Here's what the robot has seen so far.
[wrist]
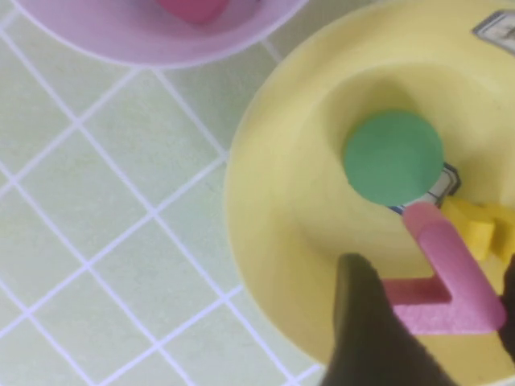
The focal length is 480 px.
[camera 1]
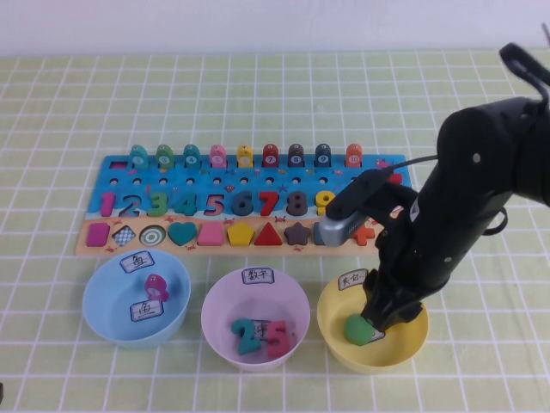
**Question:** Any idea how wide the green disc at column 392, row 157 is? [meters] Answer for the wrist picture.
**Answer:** The real width of the green disc at column 392, row 157 is roughly 0.04 m.

